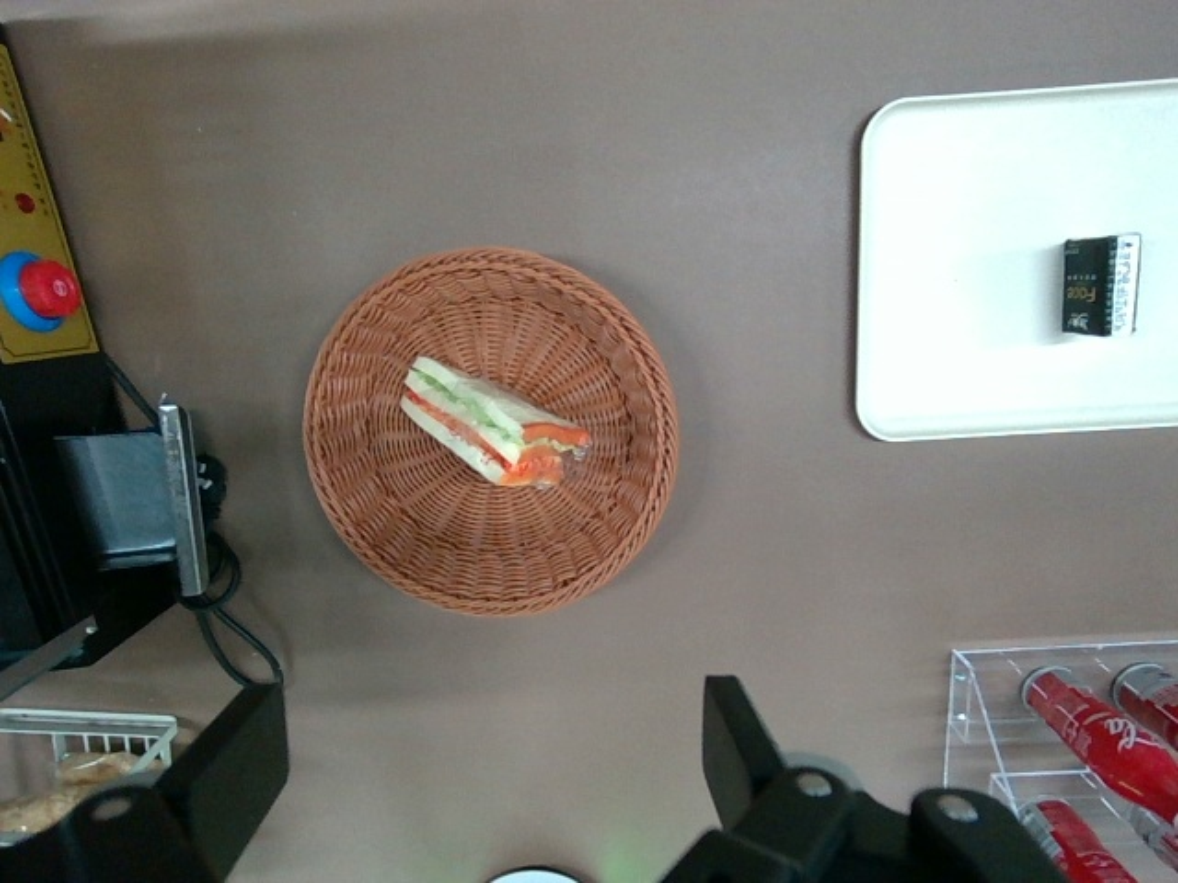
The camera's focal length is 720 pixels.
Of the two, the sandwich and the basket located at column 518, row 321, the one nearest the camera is the sandwich.
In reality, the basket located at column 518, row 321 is 29.3 centimeters wide.
